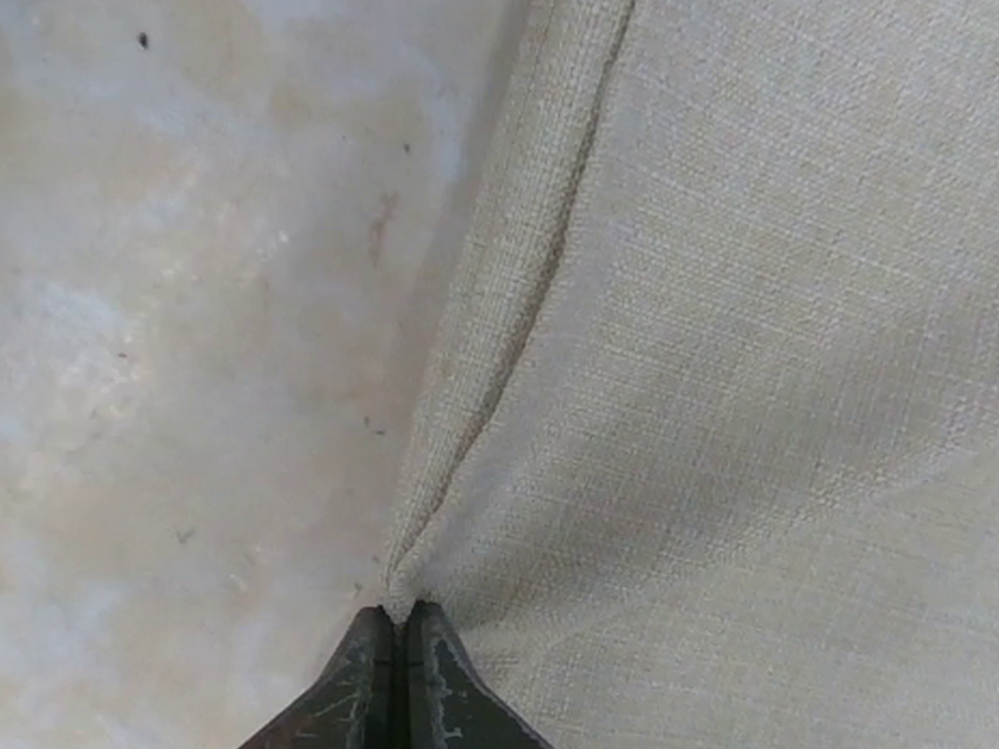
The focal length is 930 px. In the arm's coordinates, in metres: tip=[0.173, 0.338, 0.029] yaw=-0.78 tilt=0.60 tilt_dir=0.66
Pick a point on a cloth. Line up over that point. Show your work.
Cloth: at (868, 511)
Going straight down, the gripper lands at: (399, 594)
Error right in the image ≈ 0.084 m
Error up in the image ≈ 0.014 m
Image right, in the arm's axes = (cos(yaw), sin(yaw)) = (cos(-0.78), sin(-0.78)) = (0.711, -0.703)
Image up, in the arm's axes = (-sin(yaw), cos(yaw)) = (0.703, 0.711)
Move = error right × image right + error up × image up = 0.084 × (0.711, -0.703) + 0.014 × (0.703, 0.711) = (0.070, -0.049) m
Goal = tip + move = (0.173, 0.338) + (0.070, -0.049) = (0.243, 0.289) m
Length of the move = √(0.070² + (-0.049)²) = 0.085 m
Lined up to begin with (within 0.02 m)? 0.085 ≥ 0.02, so no
